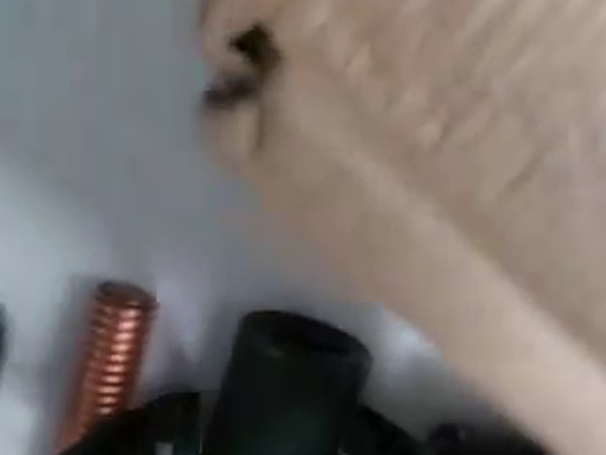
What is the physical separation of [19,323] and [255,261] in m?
0.03

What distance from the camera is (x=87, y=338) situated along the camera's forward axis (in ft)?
0.34

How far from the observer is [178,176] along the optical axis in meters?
0.10

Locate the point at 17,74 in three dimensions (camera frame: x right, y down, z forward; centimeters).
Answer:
(-3.2, -1.7, 9.6)

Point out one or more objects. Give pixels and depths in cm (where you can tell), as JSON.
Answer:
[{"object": "black sleeve", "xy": [282, 378], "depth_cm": 10.2}, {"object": "copper bolt", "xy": [101, 355], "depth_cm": 10.4}, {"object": "cardboard box", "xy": [535, 133]}]

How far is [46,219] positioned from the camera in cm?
10.0

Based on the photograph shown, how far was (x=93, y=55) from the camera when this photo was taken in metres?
0.10

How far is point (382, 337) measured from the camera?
10.7cm

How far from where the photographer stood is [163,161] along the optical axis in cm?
9.9

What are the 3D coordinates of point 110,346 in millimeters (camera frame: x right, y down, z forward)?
(-24, 15, 103)

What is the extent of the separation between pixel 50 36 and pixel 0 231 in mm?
23

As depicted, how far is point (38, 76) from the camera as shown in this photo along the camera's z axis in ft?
0.32

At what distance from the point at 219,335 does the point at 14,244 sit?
2.7cm

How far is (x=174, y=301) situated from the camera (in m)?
0.10
